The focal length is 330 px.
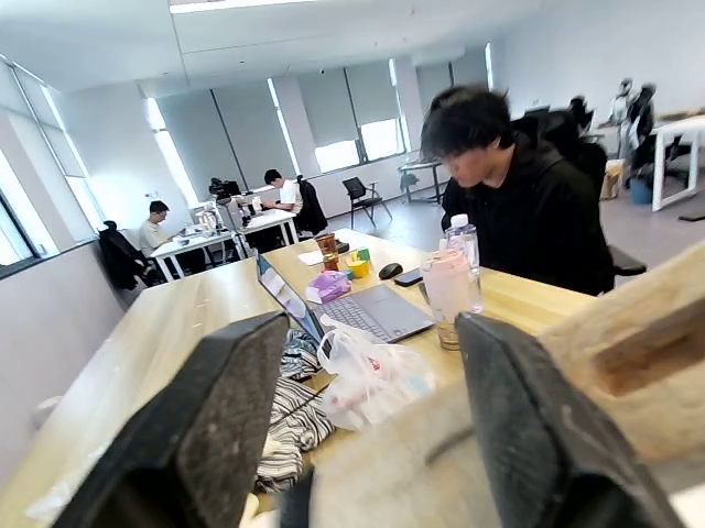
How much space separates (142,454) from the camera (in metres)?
0.055

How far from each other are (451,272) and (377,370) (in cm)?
21.3

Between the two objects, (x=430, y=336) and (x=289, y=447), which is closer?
(x=289, y=447)

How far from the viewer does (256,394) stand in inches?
3.11

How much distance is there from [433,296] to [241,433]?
0.555m

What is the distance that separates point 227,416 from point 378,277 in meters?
0.939

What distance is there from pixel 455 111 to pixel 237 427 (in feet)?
2.957

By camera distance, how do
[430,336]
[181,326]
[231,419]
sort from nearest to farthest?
[231,419] → [430,336] → [181,326]

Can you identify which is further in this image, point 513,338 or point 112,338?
point 112,338

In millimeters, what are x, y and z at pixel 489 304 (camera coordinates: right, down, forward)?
(280, 34, 733)

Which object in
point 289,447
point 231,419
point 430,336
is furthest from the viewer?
point 430,336

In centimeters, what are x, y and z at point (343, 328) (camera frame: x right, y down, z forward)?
(-3.2, 6.6, 55.0)

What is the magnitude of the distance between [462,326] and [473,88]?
35.97 inches

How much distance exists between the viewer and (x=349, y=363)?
503mm

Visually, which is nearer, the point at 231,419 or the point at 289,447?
the point at 231,419

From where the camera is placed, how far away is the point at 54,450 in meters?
0.569

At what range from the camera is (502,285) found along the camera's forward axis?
31.94 inches

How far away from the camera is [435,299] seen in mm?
606

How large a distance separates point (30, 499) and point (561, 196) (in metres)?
1.178

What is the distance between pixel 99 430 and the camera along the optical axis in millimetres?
596

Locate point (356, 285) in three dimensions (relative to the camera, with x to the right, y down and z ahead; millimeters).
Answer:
(-18, -9, 979)

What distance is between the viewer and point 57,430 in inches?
24.37

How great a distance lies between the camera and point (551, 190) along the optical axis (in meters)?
0.830
